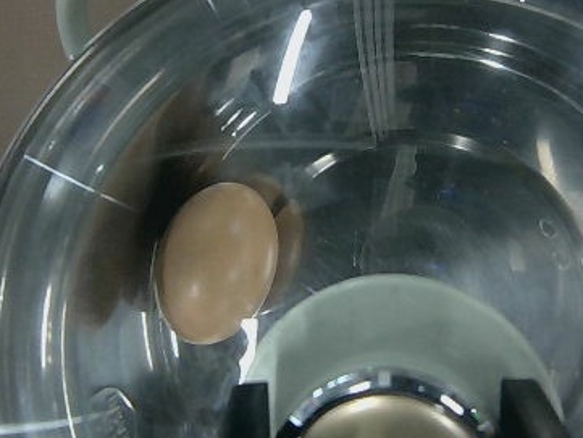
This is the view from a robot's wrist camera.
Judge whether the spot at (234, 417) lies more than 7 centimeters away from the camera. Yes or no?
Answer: Yes.
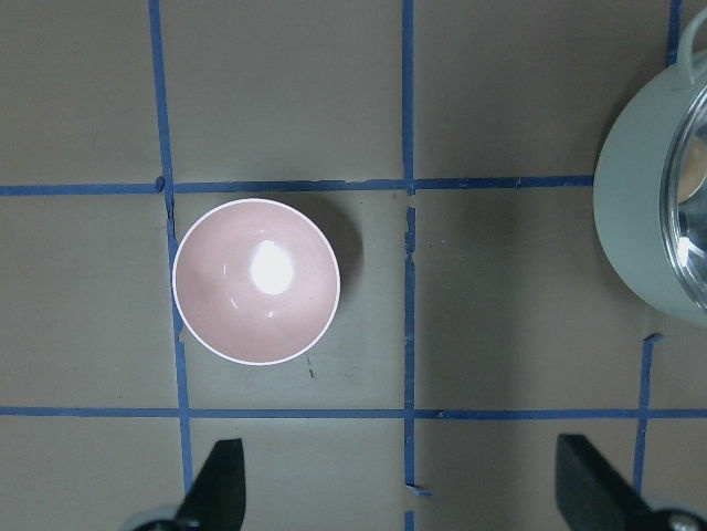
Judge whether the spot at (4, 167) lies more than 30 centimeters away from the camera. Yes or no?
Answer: Yes.
